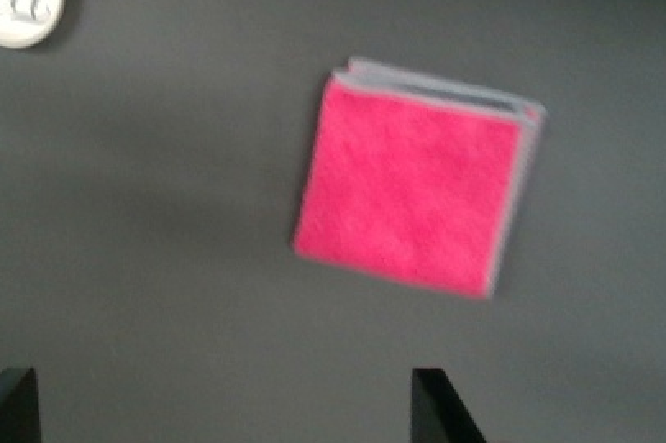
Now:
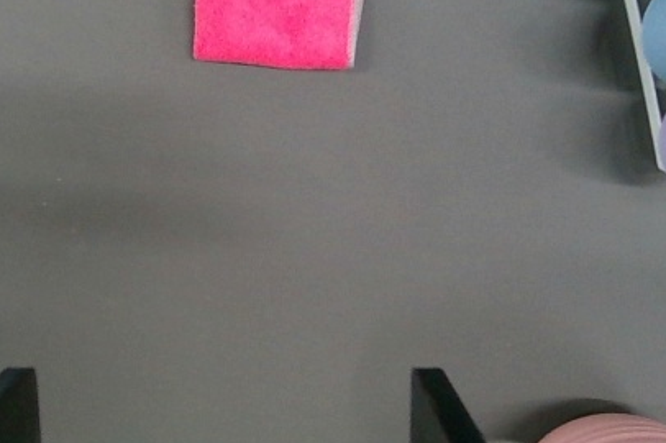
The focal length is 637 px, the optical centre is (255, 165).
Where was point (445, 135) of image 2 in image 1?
[590, 390]
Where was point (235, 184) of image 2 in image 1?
[317, 398]
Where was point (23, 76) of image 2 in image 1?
[94, 233]
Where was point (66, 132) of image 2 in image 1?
[131, 302]
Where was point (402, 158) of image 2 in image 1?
[530, 407]
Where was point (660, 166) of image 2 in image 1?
out of view
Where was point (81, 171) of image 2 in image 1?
[140, 349]
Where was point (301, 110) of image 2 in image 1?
[412, 329]
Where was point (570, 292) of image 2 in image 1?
out of view
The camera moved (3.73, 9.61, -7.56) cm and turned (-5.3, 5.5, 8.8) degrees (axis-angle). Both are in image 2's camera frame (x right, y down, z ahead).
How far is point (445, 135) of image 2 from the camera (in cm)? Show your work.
Same point in image 1: (590, 390)
Lens distortion: small
With the camera's turn undone = (590, 390) rotated by (5.3, -5.5, -8.8) degrees = (532, 272)
Disparity in y = 272 - 135 = 137 px
Pixels from centre = 272 - 165 = 107 px
Depth = (focal length * move down - pixels from centre * move ahead) / disparity = (637 * 9.61 - 107 * (-7.56)) / 137 = (6121.57 - (-808.92)) / 137 = 6930.49 / 137 = 50.6 cm
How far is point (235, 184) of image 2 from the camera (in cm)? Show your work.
Same point in image 1: (317, 398)
Lens distortion: small
With the camera's turn undone = (317, 398) rotated by (5.3, -5.5, -8.8) degrees = (284, 325)
Disparity in y = 325 - 184 = 141 px
Pixels from centre = 325 - 165 = 160 px
Depth = (focal length * move down - pixels from centre * move ahead) / disparity = (637 * 9.61 - 160 * (-7.56)) / 141 = (6121.57 - (-1209.6)) / 141 = 7331.17 / 141 = 52.0 cm
